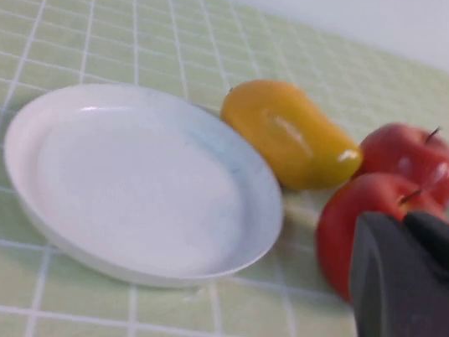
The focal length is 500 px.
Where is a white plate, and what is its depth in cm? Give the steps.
Location: (140, 181)
Endpoints: (4, 143), (281, 228)
Span in pixels = √((281 − 4)² + (228 − 143)²) = 290 px
Physical span ≈ 17.6 cm
Depth = focal length × physical span / span in pixels = 500 × 17.6 / 290 = 30.3 cm
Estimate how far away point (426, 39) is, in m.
0.81
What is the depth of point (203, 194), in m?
0.35
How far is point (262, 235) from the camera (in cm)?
32.2
